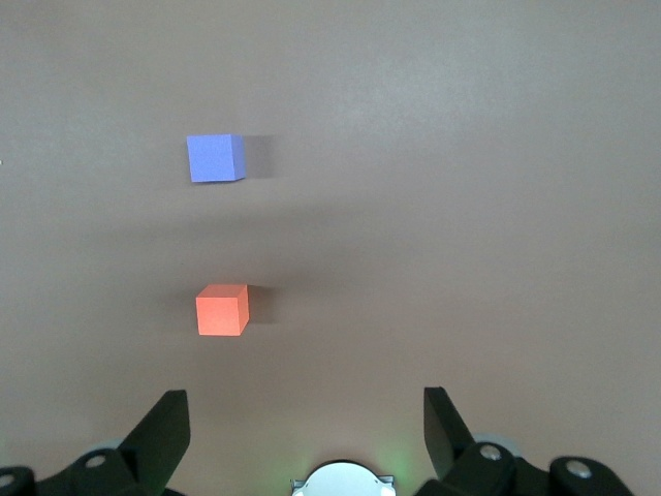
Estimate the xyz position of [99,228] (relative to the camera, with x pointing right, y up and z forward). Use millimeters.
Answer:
(-367, 33, 624)

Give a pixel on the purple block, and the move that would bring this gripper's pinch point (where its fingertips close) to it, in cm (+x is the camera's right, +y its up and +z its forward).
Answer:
[215,157], offset (-14.4, 18.1, 36.1)

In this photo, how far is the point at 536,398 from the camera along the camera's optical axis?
2.205ft

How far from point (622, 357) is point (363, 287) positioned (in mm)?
440

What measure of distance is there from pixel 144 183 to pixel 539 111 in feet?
1.916

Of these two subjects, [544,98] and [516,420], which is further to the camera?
[516,420]

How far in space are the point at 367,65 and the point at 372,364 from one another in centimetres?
46.0

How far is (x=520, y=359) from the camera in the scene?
2.145 feet

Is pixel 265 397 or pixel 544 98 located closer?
pixel 544 98

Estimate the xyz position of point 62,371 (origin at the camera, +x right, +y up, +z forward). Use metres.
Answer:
(-0.475, -0.214, 0.694)

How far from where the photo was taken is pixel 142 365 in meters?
0.685

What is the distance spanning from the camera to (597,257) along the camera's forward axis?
0.604 meters

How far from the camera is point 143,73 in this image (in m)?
0.561

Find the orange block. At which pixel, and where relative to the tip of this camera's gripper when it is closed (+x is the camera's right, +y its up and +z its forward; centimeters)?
(222, 311), offset (-15.1, -3.1, 42.2)

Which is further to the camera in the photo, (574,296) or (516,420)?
(516,420)

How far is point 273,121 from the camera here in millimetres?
571

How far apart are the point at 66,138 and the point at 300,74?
36.1 cm

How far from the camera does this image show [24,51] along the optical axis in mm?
559

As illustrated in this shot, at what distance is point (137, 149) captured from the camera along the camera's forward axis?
58.9cm
